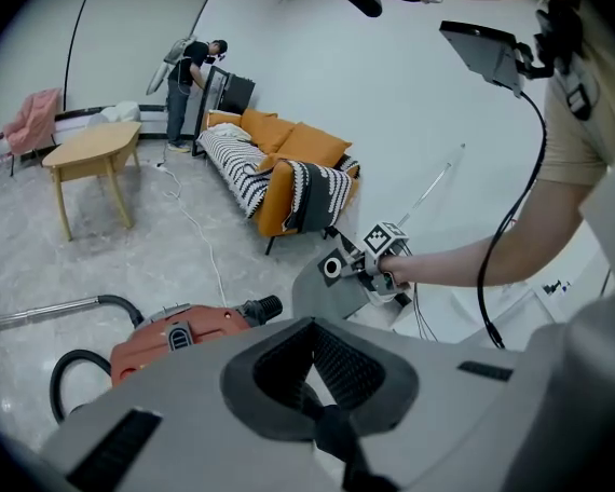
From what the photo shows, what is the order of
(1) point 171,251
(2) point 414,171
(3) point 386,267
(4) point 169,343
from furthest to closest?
(2) point 414,171
(1) point 171,251
(3) point 386,267
(4) point 169,343

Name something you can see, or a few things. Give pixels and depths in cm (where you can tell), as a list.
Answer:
- distant person (188, 73)
- orange sofa (284, 169): 64.4 cm
- wooden table (91, 154)

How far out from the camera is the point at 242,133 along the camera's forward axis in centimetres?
134.7

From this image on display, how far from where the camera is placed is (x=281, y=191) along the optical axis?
0.70 meters

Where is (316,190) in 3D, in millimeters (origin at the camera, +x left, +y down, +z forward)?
(-45, -272, 771)

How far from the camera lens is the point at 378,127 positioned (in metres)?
0.93

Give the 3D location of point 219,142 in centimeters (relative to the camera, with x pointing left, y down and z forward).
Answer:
(74.0, -85.8, 113.3)

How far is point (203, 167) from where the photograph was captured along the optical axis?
4.785ft

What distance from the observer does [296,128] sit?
1113 mm

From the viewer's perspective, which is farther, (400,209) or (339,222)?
(339,222)

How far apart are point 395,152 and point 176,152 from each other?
7.539 feet

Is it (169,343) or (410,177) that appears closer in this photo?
(169,343)

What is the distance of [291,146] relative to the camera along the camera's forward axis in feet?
3.63

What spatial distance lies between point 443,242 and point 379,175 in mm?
610

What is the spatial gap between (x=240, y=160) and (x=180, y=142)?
152.4 cm

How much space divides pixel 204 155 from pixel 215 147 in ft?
2.49

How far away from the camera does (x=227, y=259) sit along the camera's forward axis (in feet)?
2.76

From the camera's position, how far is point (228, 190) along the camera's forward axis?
133.1cm
